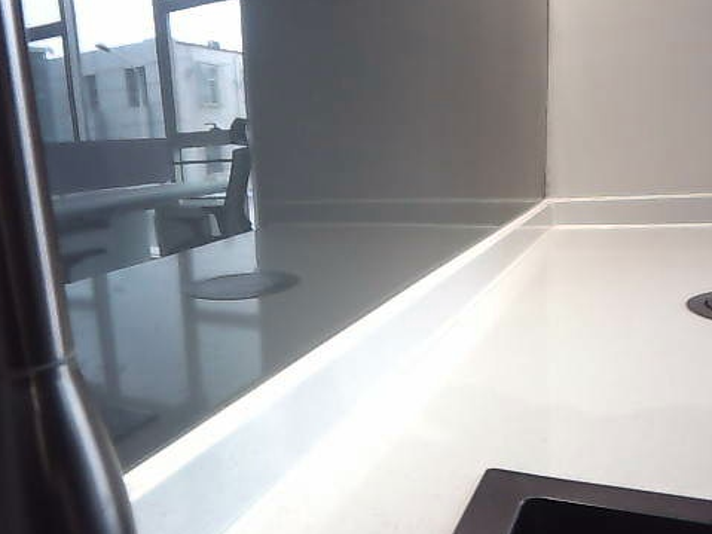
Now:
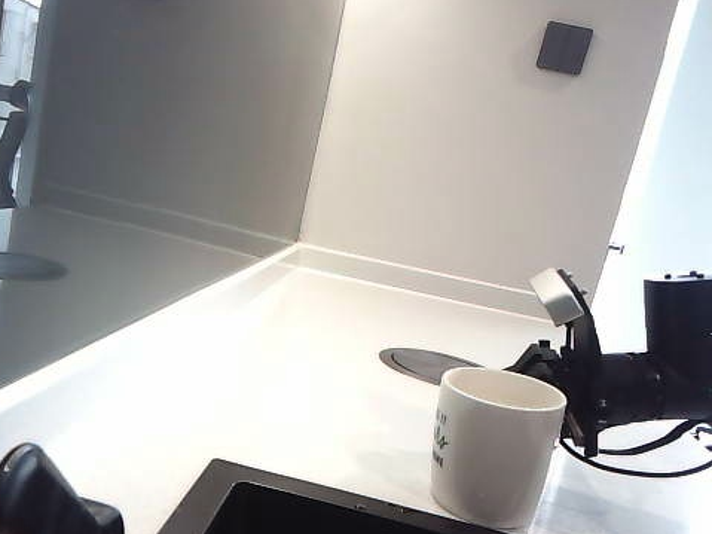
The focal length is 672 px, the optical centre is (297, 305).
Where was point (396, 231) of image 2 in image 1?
[669, 155]
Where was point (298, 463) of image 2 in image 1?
[608, 462]
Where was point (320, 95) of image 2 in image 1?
[537, 23]
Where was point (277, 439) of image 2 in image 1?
[570, 432]
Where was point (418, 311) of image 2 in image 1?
out of view
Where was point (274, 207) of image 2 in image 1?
[507, 162]
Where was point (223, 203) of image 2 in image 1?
[444, 165]
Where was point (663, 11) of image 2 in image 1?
out of view
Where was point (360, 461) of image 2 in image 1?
[702, 449]
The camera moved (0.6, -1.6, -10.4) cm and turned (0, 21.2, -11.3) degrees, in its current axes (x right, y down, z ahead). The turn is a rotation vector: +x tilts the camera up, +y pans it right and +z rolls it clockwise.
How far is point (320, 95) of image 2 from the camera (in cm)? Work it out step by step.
In image 1: (537, 23)
Lens distortion: small
Corrected for the turn = (537, 23) rotated by (0, -21.2, 11.3) degrees = (327, 68)
Disparity in y = 68 - 95 = -27 px
Pixels from centre = 68 - 305 = -237 px
Depth = (focal length * move down - pixels from centre * move ahead) / disparity = (672 * (-1.6) - (-237) * (-10.4)) / (-27) = (-1075.2 - 2464.8) / (-27) = -3540 / (-27) = 131.1 cm
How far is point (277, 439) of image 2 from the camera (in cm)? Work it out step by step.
In image 1: (570, 432)
Lens distortion: small
Corrected for the turn = (570, 432) rotated by (0, -21.2, 11.3) degrees = (282, 447)
Disparity in y = 447 - 439 = 8 px, too small to triangulate
Depth by eye ≈ 55.6 cm
